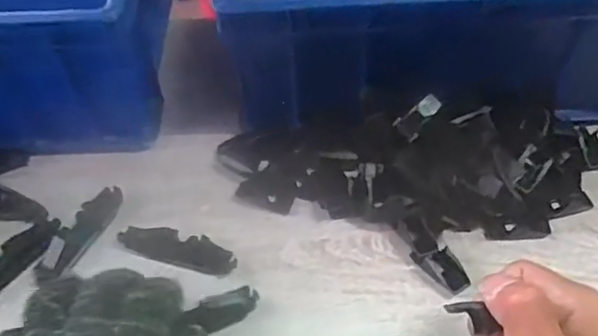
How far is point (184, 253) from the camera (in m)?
0.410
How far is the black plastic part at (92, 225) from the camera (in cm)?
42.2
